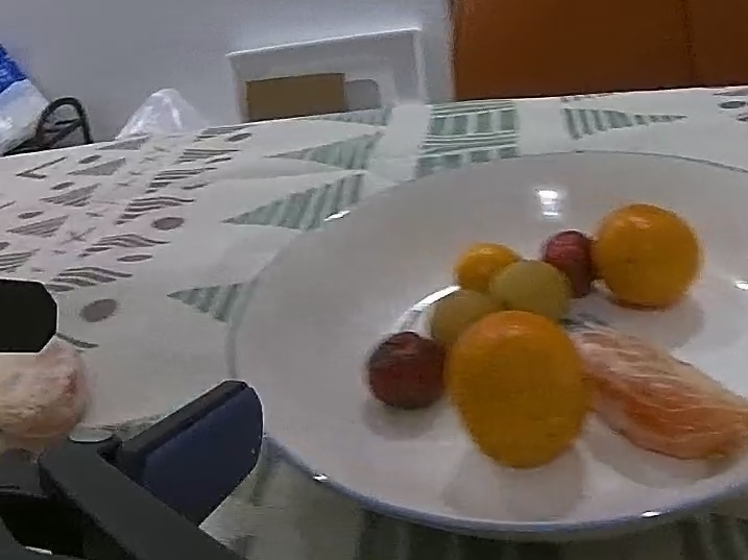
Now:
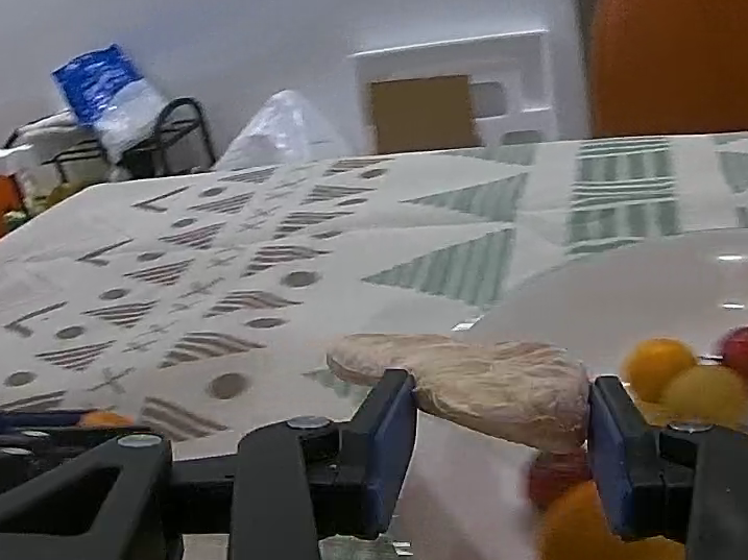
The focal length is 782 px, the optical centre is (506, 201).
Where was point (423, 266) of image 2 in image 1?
[281, 207]
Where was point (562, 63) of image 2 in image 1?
[434, 58]
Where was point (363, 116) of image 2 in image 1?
[240, 112]
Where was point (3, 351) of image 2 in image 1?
out of view
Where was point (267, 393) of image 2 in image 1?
[133, 312]
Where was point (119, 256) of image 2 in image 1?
[1, 216]
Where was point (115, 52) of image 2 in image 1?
[0, 52]
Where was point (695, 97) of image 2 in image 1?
[550, 72]
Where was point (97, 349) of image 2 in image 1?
out of view
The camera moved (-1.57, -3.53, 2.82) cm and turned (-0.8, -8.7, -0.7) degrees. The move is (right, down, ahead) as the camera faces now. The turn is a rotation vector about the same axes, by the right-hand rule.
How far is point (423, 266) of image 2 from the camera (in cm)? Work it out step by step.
Same point in image 1: (281, 207)
Lens distortion: small
Corrected for the turn = (281, 207) rotated by (0.8, 8.7, 0.7) degrees = (405, 194)
Shift in y = 194 - 266 = -72 px
Pixels from centre = 194 - 201 = -7 px
Depth = (focal length * move down - pixels from centre * move ahead) / shift = (782 * (-3.53) - (-7) * 2.82) / (-72) = (-2760.46 - (-19.74)) / (-72) = -2740.72 / (-72) = 38.1 cm
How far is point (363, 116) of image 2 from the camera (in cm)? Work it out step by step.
Same point in image 1: (240, 112)
Lens distortion: too large to triangulate
Depth ≈ 180.5 cm
